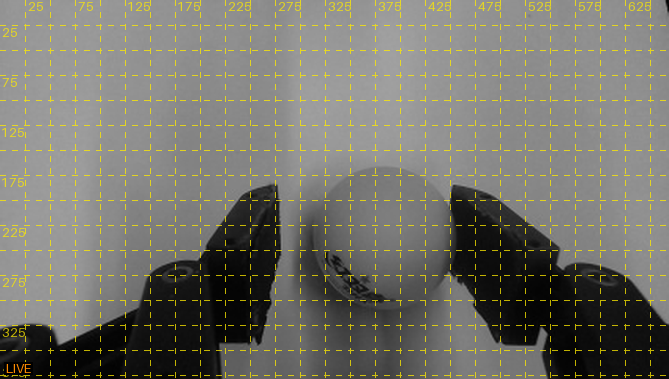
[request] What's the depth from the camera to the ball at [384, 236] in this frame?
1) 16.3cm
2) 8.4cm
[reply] 2) 8.4cm
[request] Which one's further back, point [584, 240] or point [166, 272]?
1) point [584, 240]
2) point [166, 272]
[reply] 1) point [584, 240]
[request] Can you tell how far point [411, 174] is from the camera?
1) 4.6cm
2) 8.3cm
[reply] 2) 8.3cm
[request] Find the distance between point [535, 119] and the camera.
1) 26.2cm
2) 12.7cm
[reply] 2) 12.7cm
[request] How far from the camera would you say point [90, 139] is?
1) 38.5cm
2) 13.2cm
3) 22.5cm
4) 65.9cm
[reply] 2) 13.2cm
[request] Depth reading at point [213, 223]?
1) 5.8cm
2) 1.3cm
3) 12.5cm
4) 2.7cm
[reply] 3) 12.5cm
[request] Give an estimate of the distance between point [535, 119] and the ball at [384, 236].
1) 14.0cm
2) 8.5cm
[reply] 2) 8.5cm
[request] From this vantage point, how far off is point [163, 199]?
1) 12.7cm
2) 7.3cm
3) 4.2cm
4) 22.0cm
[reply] 1) 12.7cm
